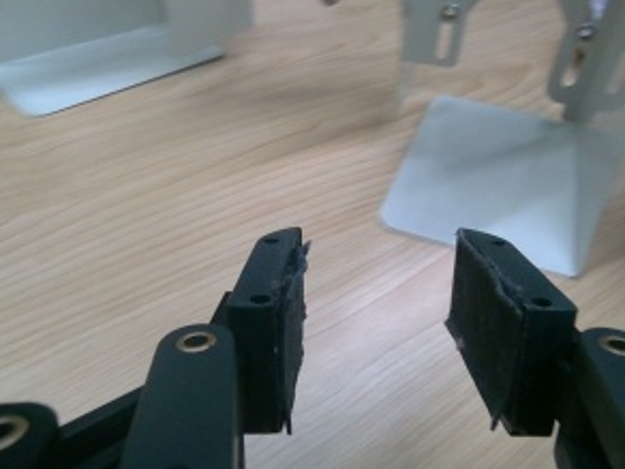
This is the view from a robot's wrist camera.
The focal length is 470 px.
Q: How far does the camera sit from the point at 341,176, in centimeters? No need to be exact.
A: The camera is 23 centimeters from the point at 341,176.
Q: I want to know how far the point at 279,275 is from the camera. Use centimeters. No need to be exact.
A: It's about 8 centimeters away.
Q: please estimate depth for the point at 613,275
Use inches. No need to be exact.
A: Depth: 7 inches.
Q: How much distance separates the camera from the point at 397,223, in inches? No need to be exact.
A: About 8 inches from the camera.
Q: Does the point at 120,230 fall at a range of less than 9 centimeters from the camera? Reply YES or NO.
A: NO.
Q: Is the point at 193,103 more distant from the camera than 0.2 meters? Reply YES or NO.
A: YES.
